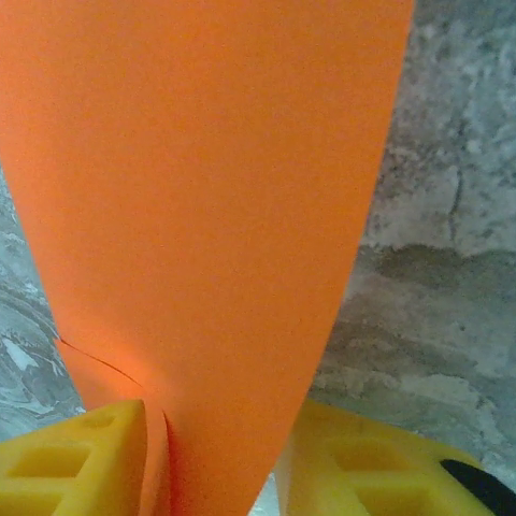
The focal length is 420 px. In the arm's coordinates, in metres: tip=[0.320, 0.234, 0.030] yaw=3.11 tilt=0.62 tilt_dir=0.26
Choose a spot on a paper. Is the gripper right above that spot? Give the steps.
Paper: pixel (183, 194)
Going straight down, the gripper lands at: (210, 416)
Offset right in the picture ≈ -0.012 m
Offset up in the picture ≈ 0.048 m
Picture right, in the arm's axes = (cos(yaw), sin(yaw)) = (cos(3.11), sin(3.11)) = (-1.000, 0.032)
Picture up, in the arm's axes = (-sin(yaw), cos(yaw)) = (-0.032, -1.000)
Move = offset right × picture right + offset up × picture up = -0.012 × (-1.000, 0.032) + 0.048 × (-0.032, -1.000) = (0.010, -0.048) m
Target = tip + move = (0.320, 0.234) + (0.010, -0.048) = (0.330, 0.186) m
Distance to move = √(0.010² + (-0.048)²) = 0.049 m
Lined up (within 0.02 m)? 0.049 ≥ 0.02, so no
